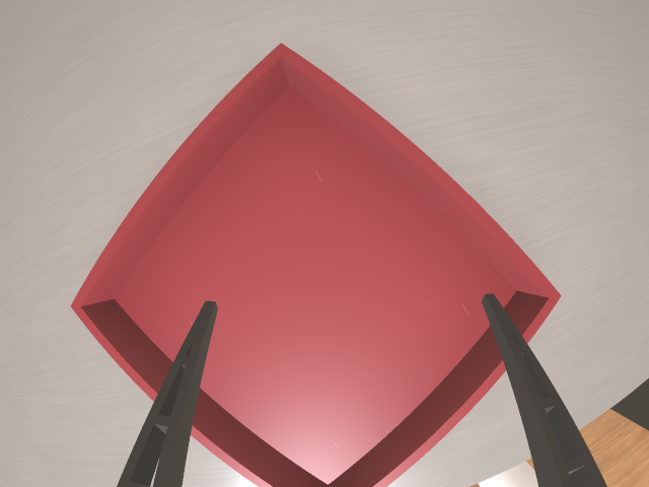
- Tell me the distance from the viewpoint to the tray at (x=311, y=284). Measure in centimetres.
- I'd say 16 centimetres.
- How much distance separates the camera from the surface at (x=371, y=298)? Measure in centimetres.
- The surface at (x=371, y=298) sits about 16 centimetres away.
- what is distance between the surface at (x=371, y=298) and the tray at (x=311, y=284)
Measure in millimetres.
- The distance is about 29 millimetres.
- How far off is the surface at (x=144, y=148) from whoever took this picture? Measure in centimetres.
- 16 centimetres or so.
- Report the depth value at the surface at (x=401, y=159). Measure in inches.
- About 5 inches from the camera.
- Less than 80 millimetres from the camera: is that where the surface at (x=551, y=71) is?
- no
